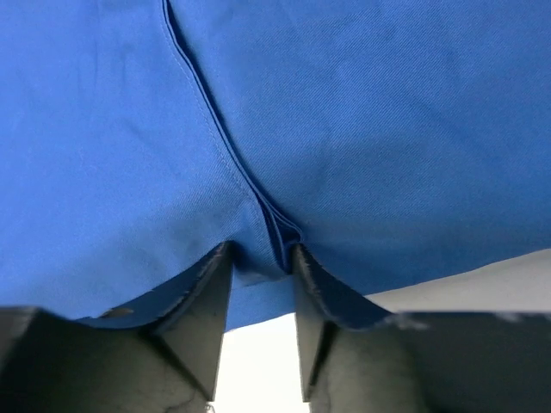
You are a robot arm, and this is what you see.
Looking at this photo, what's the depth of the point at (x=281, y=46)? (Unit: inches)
5.2
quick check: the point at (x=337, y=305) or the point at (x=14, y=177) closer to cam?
point at (x=337, y=305)
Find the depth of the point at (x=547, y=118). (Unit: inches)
4.7
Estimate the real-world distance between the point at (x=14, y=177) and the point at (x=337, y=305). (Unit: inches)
8.3
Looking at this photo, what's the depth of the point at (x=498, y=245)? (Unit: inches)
5.3
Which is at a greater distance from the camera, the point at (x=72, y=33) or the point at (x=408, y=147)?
point at (x=72, y=33)
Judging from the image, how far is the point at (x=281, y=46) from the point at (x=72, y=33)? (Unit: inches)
4.9
